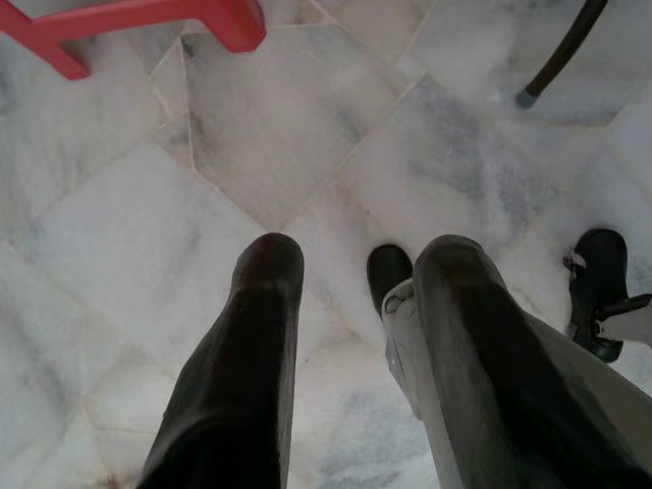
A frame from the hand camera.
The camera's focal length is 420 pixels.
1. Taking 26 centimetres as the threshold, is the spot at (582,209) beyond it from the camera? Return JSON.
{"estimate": true}
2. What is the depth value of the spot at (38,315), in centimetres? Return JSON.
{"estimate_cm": 68.9}
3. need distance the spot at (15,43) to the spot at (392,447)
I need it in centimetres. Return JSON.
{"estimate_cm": 88.4}
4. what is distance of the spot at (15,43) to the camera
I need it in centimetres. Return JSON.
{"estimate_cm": 66.5}
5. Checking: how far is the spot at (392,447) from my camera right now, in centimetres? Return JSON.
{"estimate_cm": 64.7}
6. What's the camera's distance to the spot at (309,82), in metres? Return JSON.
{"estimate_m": 0.633}
